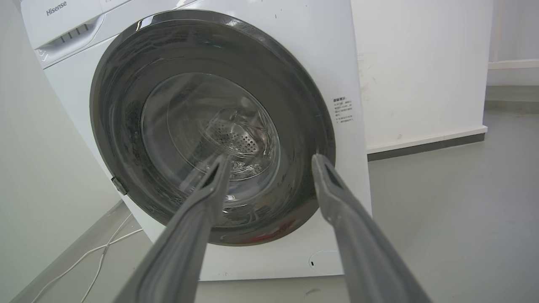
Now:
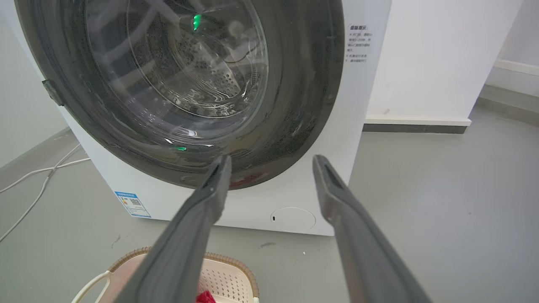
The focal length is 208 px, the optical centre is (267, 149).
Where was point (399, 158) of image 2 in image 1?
[424, 179]
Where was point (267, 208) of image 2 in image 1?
[304, 255]
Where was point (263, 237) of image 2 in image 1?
[306, 284]
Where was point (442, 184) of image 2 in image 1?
[475, 197]
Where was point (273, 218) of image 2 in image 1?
[312, 263]
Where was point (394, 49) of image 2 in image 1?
[387, 82]
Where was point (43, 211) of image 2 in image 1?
[103, 288]
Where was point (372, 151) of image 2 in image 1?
[396, 177]
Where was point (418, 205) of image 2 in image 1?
[455, 224]
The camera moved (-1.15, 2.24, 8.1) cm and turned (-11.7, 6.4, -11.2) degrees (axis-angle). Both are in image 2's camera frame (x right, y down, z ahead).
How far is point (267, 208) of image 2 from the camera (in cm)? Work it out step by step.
Same point in image 1: (304, 255)
Lens distortion: small
Corrected for the turn = (304, 255) rotated by (11.7, -6.4, 11.2) degrees = (263, 208)
Parallax in x = 263 − 267 = -4 px, too small to triangulate
Depth by eye ≈ 53.2 cm
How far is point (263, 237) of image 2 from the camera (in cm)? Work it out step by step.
Same point in image 1: (306, 284)
Lens distortion: small
Corrected for the turn = (306, 284) rotated by (11.7, -6.4, 11.2) degrees = (260, 232)
Parallax in y = 232 − 237 = -5 px, too small to triangulate
Depth by eye ≈ 60.4 cm
